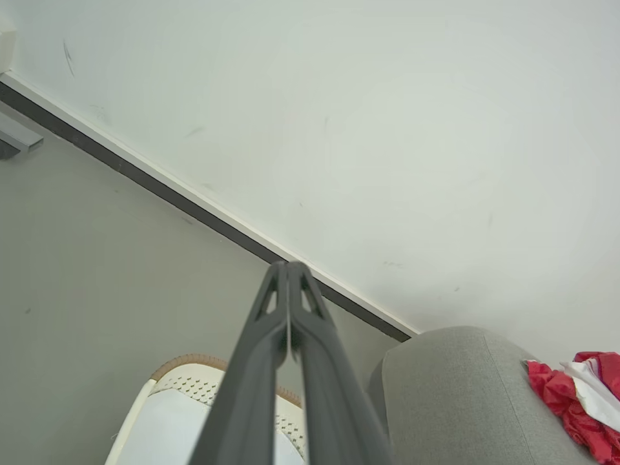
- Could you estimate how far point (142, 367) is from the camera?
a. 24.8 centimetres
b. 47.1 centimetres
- b
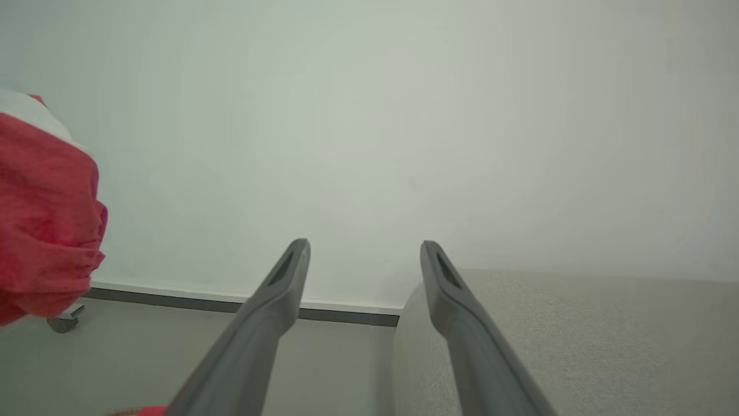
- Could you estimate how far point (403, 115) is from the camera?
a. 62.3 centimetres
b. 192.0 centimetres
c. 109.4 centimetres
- a
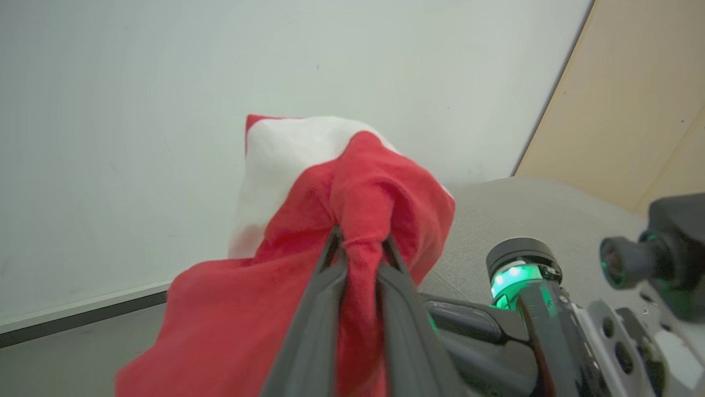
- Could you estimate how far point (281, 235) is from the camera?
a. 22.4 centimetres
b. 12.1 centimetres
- b
